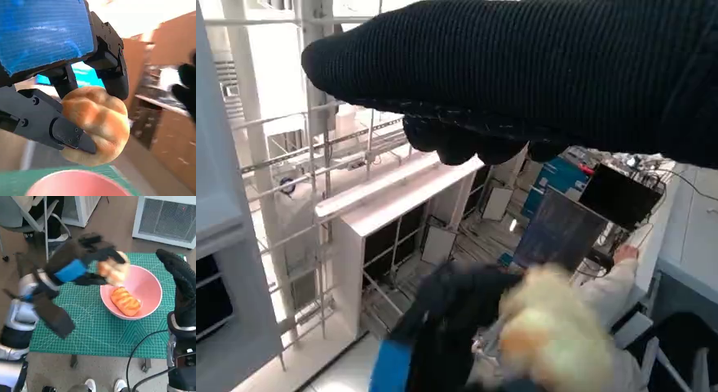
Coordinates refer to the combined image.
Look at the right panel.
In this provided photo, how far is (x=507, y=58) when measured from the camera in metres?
0.060

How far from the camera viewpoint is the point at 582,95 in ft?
0.187

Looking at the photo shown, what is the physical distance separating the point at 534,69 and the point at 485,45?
0.010 m

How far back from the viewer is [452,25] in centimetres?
6.2

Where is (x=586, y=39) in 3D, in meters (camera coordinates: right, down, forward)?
(0.022, -0.026, 0.055)

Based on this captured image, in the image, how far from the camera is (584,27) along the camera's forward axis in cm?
5.5

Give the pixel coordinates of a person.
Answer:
(612, 286)

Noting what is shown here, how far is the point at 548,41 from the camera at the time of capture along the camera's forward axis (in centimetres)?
5.7

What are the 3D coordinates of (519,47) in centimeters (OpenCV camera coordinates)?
(1.1, -2.6, 5.8)

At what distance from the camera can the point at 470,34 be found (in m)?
0.061

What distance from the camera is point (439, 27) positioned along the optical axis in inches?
2.49

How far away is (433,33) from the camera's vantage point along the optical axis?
0.064m
